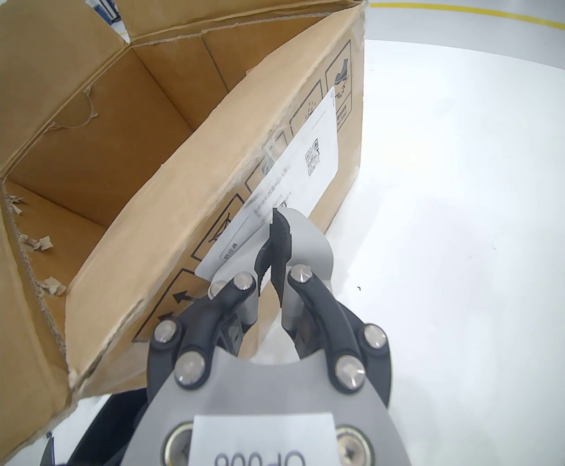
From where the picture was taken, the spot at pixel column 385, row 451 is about 4.3 centimeters away.
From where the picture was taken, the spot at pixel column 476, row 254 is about 18.1 centimeters away.
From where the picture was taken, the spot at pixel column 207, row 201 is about 9.0 centimeters away.
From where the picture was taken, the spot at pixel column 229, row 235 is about 10.3 centimeters away.
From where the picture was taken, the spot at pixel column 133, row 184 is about 32.4 centimeters away.
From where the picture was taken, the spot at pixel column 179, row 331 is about 6.8 centimeters away.
